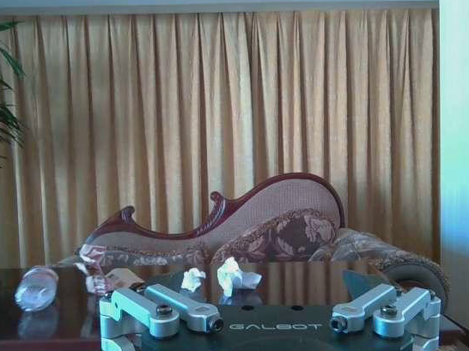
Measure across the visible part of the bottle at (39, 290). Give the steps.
Physical size ≈ 6.7 cm
Edge pixels: (20, 281), (53, 297)
Size in pixels = sqrt((53 - 20)^2 + (297 - 281)^2) = 37 px
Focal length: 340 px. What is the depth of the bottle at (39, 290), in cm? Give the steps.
Distance = focal length * physical size / size in pixels = 340 * 6.7 / 37 = 61.6 cm
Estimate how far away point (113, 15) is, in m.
2.574
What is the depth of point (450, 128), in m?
2.159
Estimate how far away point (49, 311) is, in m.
0.642
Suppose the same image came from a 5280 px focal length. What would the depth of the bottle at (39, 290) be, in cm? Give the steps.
Distance = focal length * physical size / size in pixels = 5280 * 6.7 / 37 = 956.1 cm
